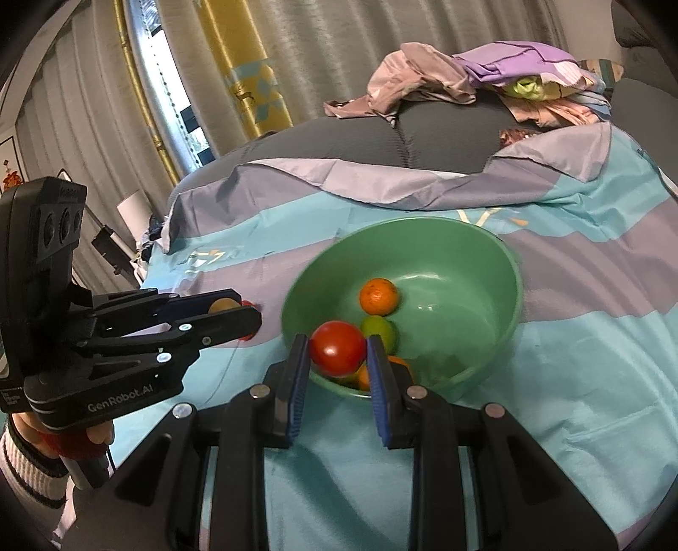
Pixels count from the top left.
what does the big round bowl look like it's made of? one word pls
plastic

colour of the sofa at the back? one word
grey

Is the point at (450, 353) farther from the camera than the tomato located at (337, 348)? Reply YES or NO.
YES

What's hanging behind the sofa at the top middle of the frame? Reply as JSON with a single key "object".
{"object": "curtain"}

